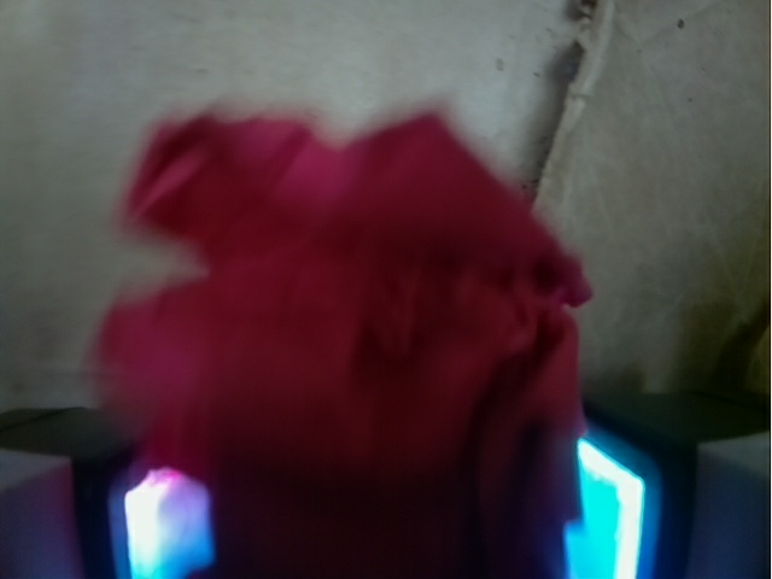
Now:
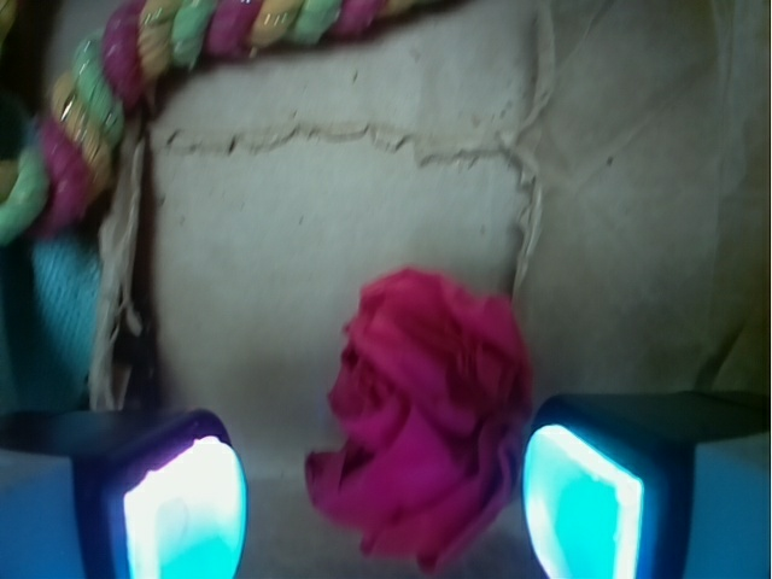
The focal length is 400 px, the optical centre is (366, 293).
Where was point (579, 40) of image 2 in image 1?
out of view
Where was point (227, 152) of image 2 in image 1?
out of view
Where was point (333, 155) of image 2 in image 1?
out of view
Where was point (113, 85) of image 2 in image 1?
out of view
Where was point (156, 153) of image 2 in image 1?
out of view
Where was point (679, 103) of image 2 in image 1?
out of view
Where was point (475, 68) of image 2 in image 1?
out of view
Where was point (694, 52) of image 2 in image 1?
out of view
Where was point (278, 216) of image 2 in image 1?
out of view
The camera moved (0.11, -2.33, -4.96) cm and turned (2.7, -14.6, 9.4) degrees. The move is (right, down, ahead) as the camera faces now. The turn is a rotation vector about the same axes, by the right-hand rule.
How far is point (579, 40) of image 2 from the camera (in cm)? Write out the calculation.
Same point in image 1: out of view, so can't triangulate
Estimated depth ~ 9.7 cm
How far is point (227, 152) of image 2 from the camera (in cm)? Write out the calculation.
Same point in image 1: out of view, so can't triangulate
Estimated depth ~ 11.2 cm
